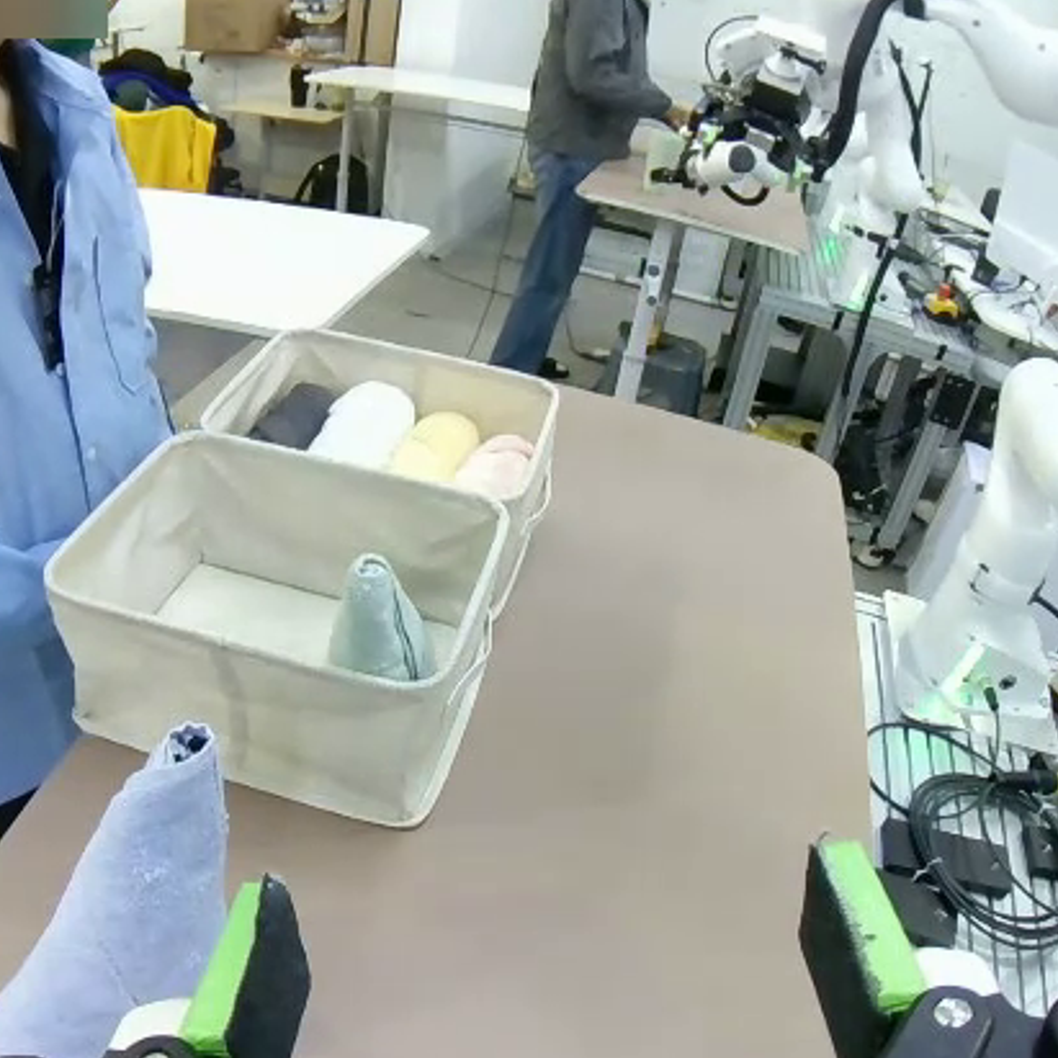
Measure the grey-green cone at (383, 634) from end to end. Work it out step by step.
True size ≈ 7.3 cm
Endpoints: (383, 559), (383, 678)
Size in the image = 678 - 559 = 119 px
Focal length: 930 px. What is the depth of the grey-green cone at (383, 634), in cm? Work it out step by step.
Depth = focal length × true size / size in the image = 930 × 7.3 / 119 = 57.1 cm
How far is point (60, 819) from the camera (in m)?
0.594
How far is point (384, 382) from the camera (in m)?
0.905
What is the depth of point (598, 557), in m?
0.898
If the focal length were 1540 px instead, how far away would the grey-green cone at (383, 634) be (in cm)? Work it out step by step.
Depth = focal length × true size / size in the image = 1540 × 7.3 / 119 = 94.5 cm
